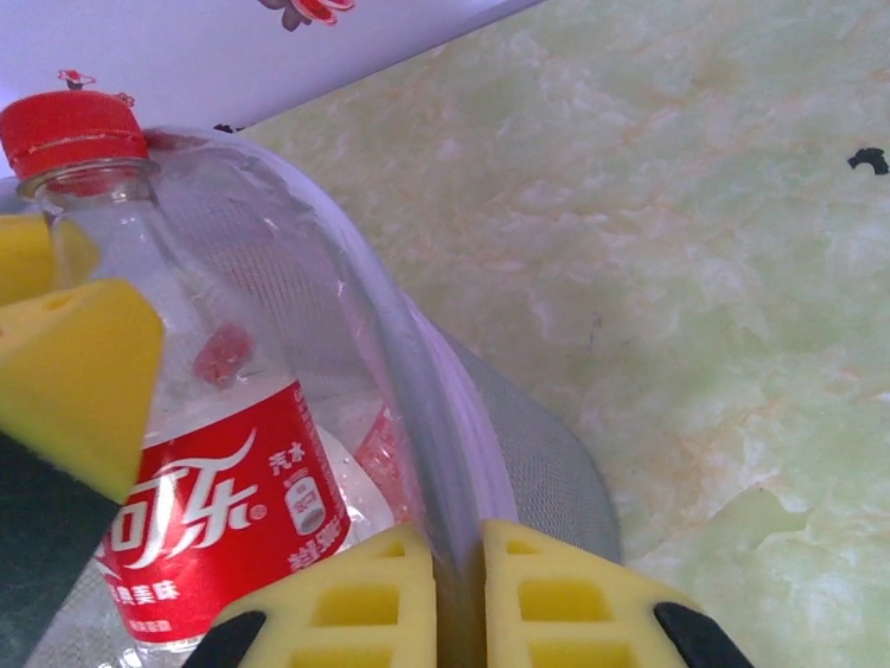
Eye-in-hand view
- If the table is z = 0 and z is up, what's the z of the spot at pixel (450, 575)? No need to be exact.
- 279 millimeters
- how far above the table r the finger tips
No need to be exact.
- 266 millimeters
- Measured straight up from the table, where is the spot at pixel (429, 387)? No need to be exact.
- 280 millimeters
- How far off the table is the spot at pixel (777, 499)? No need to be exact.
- 0 millimeters
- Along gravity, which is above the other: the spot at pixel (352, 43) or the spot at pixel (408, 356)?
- the spot at pixel (408, 356)
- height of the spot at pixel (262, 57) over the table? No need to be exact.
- 51 millimeters
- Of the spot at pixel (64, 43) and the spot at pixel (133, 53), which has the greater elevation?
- the spot at pixel (64, 43)
